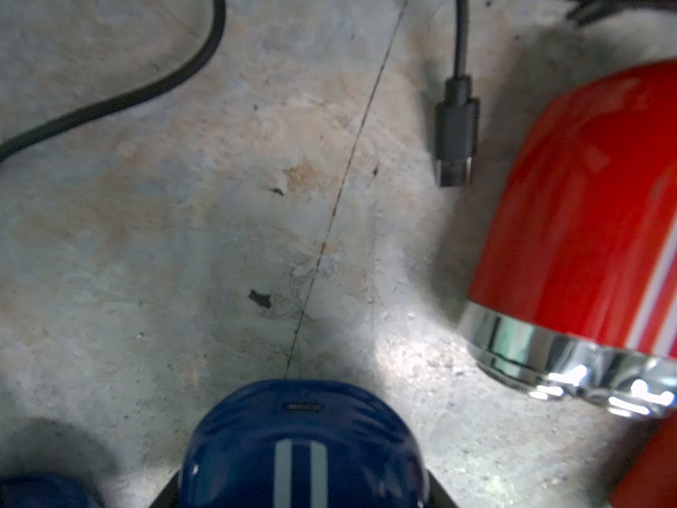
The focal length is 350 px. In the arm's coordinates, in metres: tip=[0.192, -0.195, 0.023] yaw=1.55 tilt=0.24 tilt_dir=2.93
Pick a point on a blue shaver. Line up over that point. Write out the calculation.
Blue shaver: at (301, 506)
Spot straight below the gripper: (300, 439)
Gap right in the image ~ -0.001 m
Gap up in the image ~ 0.018 m, ignoring height (the point only appears below the landing spot because of the viewpoint)
Image right, in the arm's axes = (cos(yaw), sin(yaw)) = (cos(1.55), sin(1.55)) = (0.021, 1.000)
Image up, in the arm's axes = (-sin(yaw), cos(yaw)) = (-1.000, 0.021)
Move = gap right * image right + gap up * image up = -0.001 * (0.021, 1.000) + 0.018 * (-1.000, 0.021) = (-0.018, -0.001) m
Goal = tip + move = (0.192, -0.195) + (-0.018, -0.001) = (0.174, -0.196) m
Distance to move = sqrt((-0.018)**2 + (-0.001)**2) = 0.018 m
Lined up to begin with (within 0.02 m)? 0.018 < 0.02, so yes
